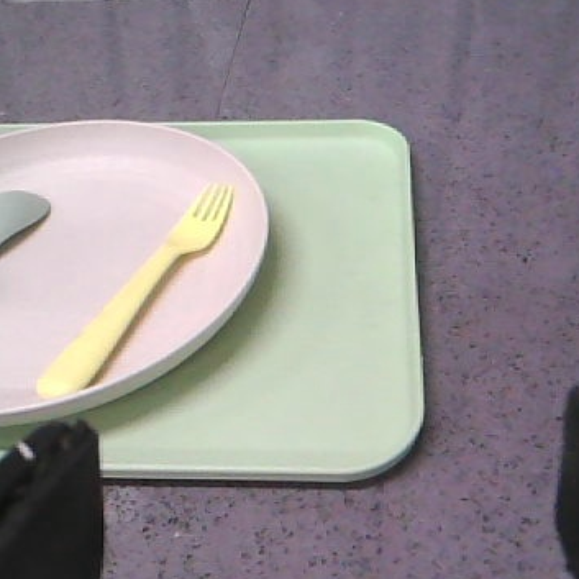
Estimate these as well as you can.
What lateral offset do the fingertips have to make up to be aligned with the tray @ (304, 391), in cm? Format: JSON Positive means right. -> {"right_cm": -0.6}
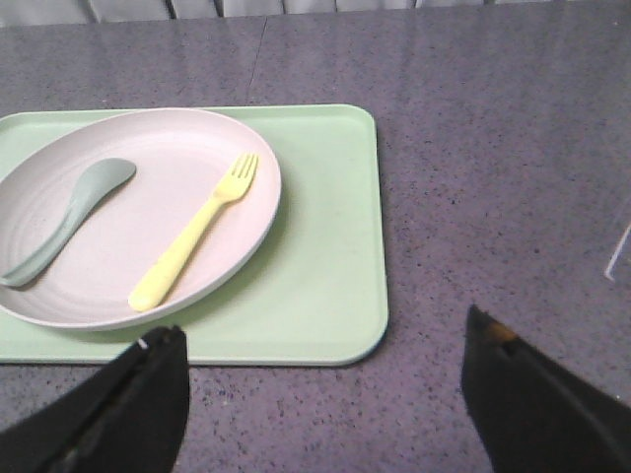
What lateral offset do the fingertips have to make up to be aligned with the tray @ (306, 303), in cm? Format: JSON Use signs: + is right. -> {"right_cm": -0.9}
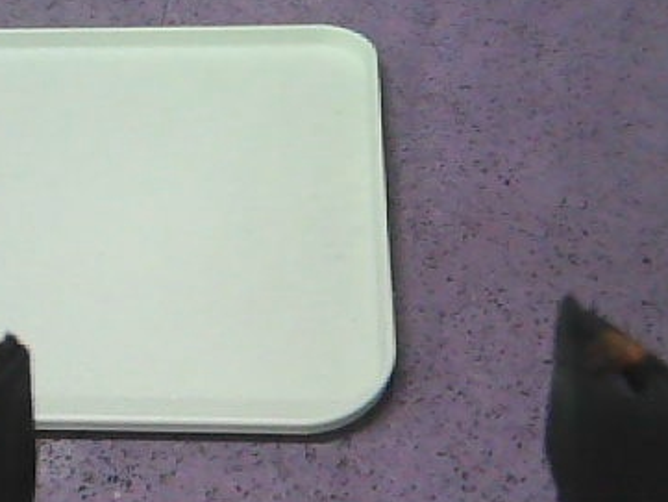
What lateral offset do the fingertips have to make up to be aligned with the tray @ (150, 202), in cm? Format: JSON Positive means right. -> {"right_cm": -5.9}
